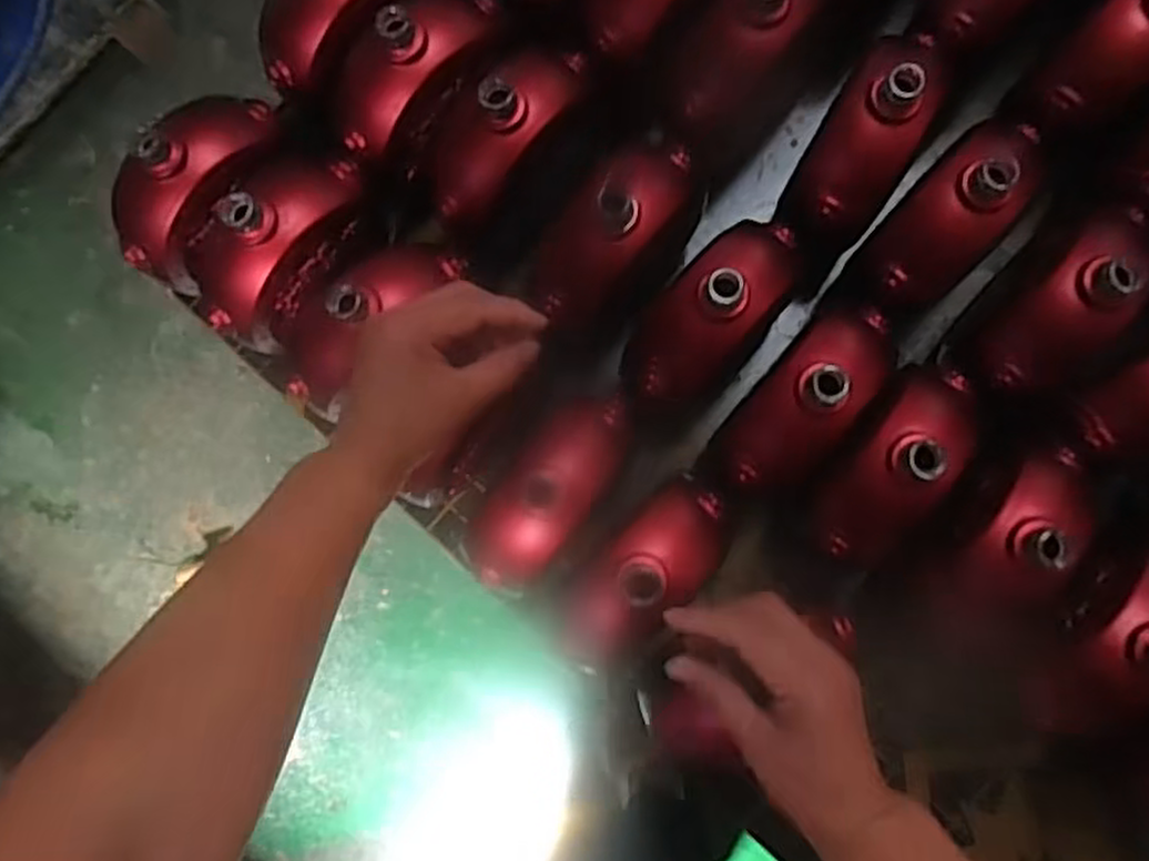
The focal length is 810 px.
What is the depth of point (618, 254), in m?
0.464
